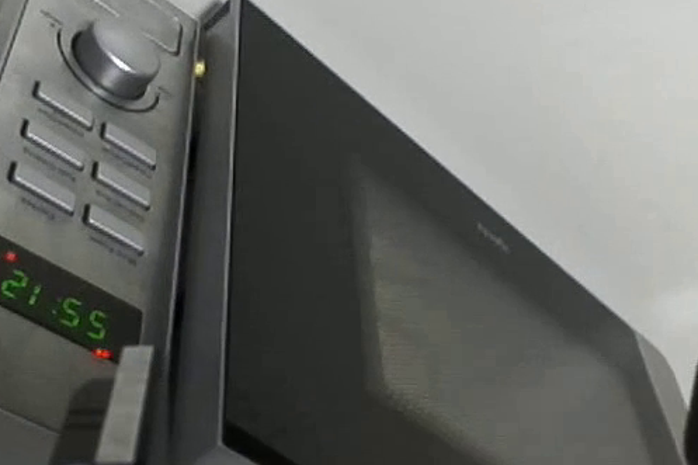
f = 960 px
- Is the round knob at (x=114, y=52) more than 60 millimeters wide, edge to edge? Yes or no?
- No.
